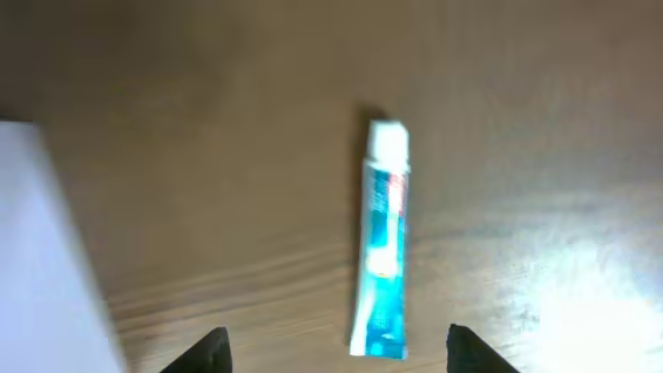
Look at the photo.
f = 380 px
Please work out how wide the blue-and-white toothpaste tube seen at 385,239 is. Answer in centimetres. Answer in JSON.
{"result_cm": 2.5}
